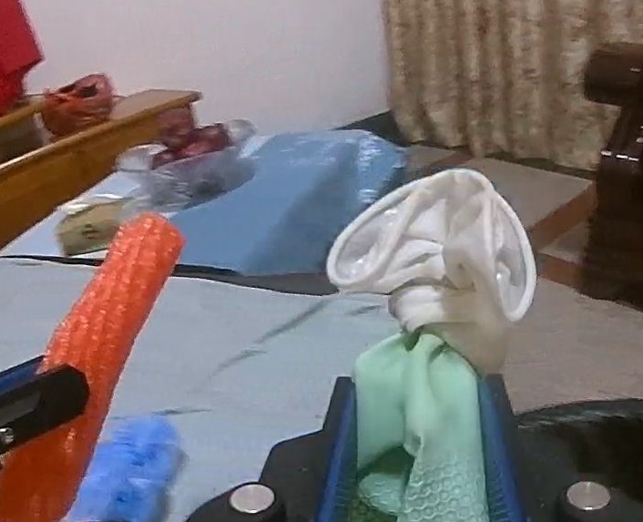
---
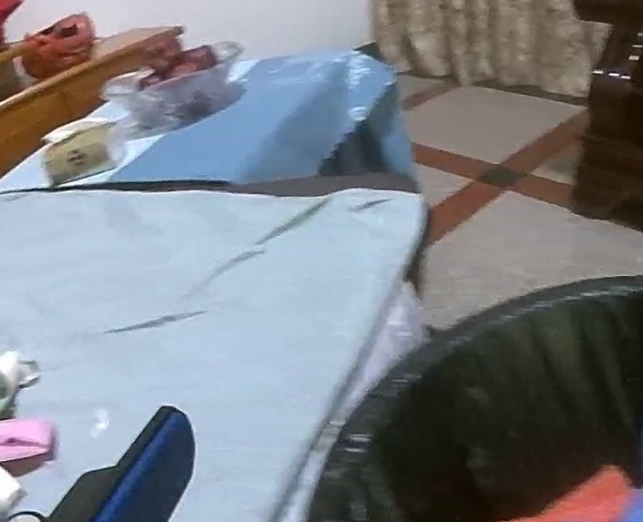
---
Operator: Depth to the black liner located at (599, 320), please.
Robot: 32.3 centimetres.
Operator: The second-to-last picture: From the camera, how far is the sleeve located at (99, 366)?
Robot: 18.4 centimetres.
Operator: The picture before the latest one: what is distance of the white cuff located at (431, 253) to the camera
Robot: 11.8 centimetres.
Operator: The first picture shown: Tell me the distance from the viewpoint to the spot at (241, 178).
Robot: 98.9 centimetres.
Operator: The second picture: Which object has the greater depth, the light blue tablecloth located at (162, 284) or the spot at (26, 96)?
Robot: The spot at (26, 96).
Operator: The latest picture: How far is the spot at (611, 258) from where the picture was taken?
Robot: 114.6 centimetres.
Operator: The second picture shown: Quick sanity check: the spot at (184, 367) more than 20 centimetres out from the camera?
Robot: Yes.
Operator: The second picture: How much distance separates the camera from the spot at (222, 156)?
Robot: 75.3 centimetres.
